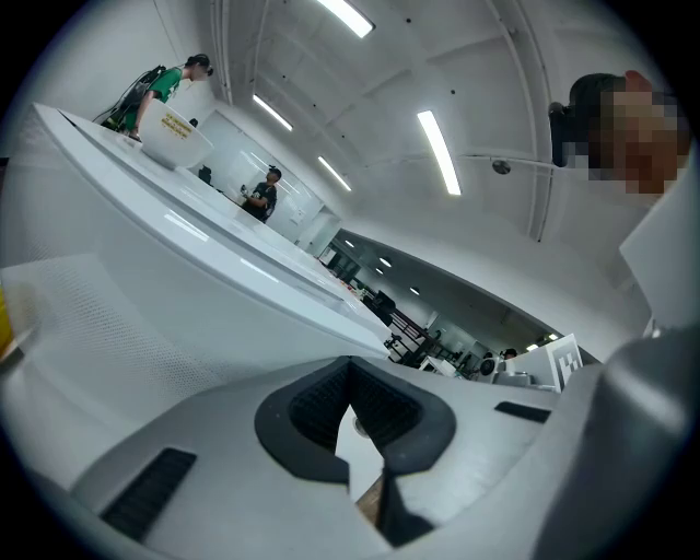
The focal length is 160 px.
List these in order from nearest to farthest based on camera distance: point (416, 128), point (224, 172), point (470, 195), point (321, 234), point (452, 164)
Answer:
1. point (452, 164)
2. point (416, 128)
3. point (470, 195)
4. point (224, 172)
5. point (321, 234)

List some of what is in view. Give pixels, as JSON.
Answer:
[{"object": "door", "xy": [164, 294]}]

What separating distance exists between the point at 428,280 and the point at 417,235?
2422 mm

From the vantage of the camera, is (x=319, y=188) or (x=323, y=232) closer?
(x=319, y=188)

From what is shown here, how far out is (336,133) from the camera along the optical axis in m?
3.597

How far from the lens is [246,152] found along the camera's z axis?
11.573 ft

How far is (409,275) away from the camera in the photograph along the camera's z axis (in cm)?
566.6

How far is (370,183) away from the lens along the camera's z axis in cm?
485.2

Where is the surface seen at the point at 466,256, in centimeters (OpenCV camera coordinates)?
(226.7, -37.0, 277.6)

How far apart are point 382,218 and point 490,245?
2906 mm

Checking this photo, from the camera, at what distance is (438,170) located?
2716 millimetres

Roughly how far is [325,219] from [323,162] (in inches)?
78.49

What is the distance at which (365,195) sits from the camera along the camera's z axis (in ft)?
17.818

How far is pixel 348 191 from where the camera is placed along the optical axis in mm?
5305

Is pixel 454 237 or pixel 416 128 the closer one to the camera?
pixel 416 128

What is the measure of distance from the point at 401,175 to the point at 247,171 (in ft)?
13.734

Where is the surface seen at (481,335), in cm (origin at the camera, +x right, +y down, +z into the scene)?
(481.8, 216.7, 483.3)

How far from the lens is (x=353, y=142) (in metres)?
3.657
